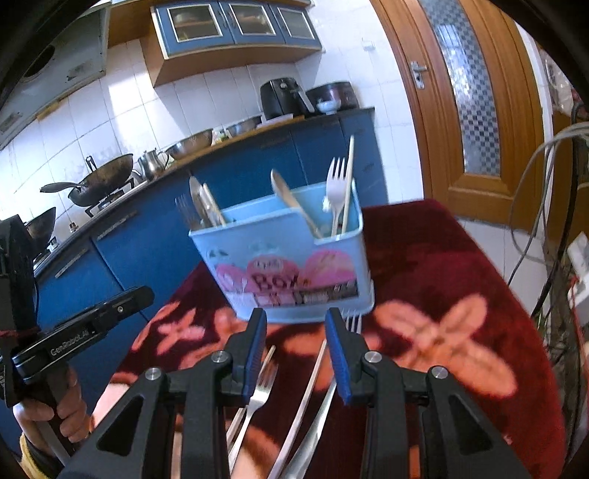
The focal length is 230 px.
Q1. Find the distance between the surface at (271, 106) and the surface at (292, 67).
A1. around 69.7 cm

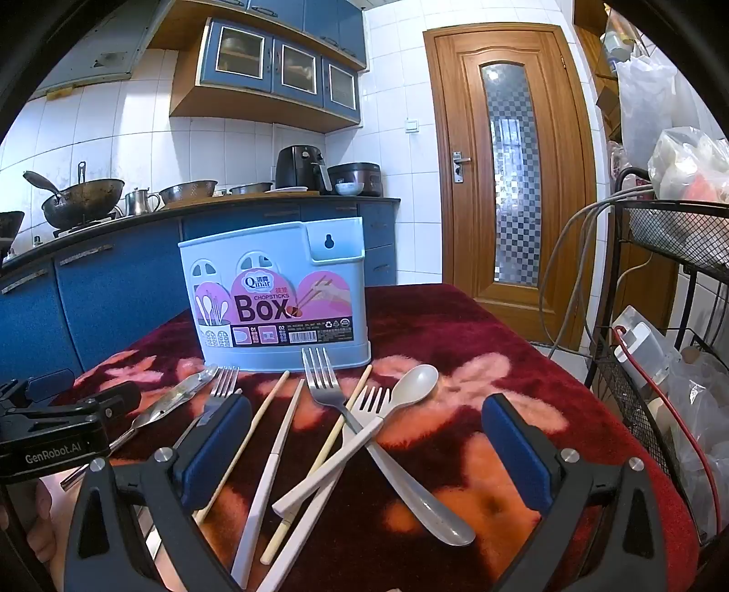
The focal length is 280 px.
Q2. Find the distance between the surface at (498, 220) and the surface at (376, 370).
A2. around 138.7 cm

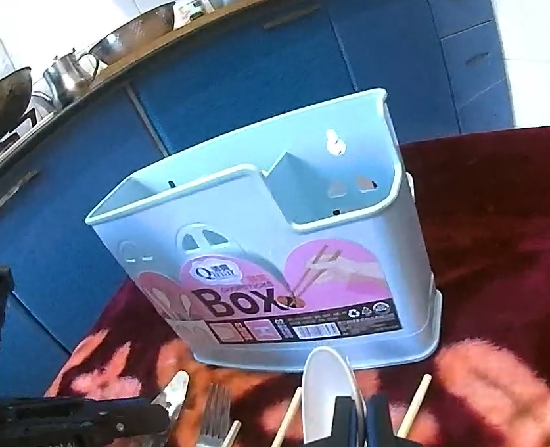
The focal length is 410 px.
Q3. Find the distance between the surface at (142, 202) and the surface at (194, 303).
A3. around 7.3 cm

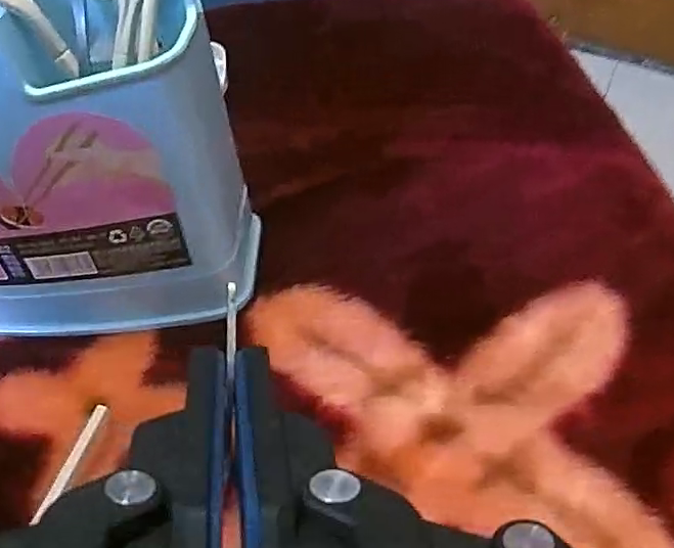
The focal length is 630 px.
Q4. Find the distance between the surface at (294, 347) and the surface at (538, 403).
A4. around 8.7 cm

